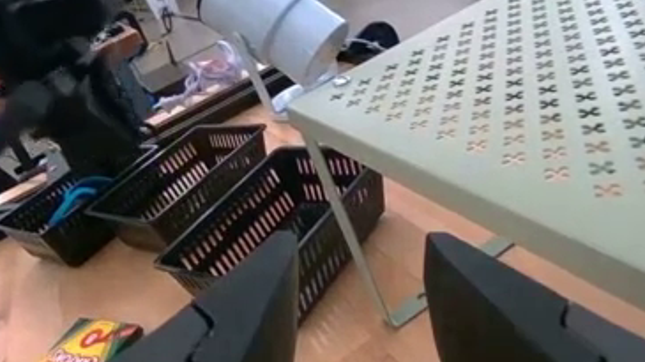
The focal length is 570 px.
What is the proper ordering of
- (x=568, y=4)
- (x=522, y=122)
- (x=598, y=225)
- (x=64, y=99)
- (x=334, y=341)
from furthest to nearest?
(x=64, y=99) → (x=334, y=341) → (x=568, y=4) → (x=522, y=122) → (x=598, y=225)

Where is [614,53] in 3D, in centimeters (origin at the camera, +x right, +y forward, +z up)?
(10.5, 20.6, 4.6)

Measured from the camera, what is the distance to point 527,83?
0.687 ft

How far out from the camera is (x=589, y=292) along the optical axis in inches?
12.38

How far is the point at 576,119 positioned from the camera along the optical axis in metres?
0.176

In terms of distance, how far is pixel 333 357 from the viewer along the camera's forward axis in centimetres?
34.2

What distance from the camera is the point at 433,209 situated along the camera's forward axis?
1.414ft

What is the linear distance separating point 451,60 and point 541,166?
10.4cm

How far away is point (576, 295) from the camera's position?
31.7cm

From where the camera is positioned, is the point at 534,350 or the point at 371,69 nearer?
the point at 534,350

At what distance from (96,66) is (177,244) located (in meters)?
0.160

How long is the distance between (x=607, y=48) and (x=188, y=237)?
1.012 ft

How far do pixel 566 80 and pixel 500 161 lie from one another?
53 mm

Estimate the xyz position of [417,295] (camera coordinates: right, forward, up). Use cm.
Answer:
(5.9, 35.7, -7.0)

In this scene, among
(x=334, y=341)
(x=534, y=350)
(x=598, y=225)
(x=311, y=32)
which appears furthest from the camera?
(x=311, y=32)

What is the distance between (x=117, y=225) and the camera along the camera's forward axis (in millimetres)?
516

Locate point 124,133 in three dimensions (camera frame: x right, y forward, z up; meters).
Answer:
(-0.163, 0.470, 0.040)

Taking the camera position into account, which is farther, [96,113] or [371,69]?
[96,113]

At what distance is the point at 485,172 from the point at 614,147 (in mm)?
35

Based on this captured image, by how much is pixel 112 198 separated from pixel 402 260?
0.997 feet

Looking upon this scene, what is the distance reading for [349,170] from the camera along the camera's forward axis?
0.449 meters

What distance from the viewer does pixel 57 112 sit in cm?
40.6

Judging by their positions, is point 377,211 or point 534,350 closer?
point 534,350
